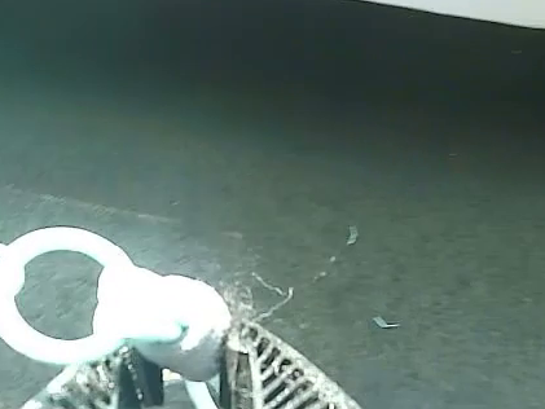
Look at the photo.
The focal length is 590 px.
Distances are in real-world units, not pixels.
Tell me the distance between the point at (420, 328) and the point at (232, 225). -> ~9.6 cm.
Straight-line distance, the point at (390, 233) to the point at (403, 300)? -> ~3.4 cm.
Estimate the distance between the camera and the point at (477, 237). -> ~28.4 cm.
Taking the point at (127, 385) as the reference, how far behind it is the point at (232, 225) in depth? -> ~17.6 cm.
